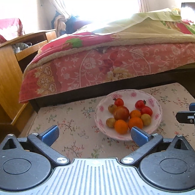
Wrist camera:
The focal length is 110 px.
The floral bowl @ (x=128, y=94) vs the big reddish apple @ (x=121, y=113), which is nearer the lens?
The closer one is the big reddish apple.

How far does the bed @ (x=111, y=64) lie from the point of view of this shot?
Somewhere near 0.354 metres.

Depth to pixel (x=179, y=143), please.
I'd say 0.073 metres.

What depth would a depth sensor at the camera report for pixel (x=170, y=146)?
Looks like 0.067 metres.

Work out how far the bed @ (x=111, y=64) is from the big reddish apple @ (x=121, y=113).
0.168 metres or so.

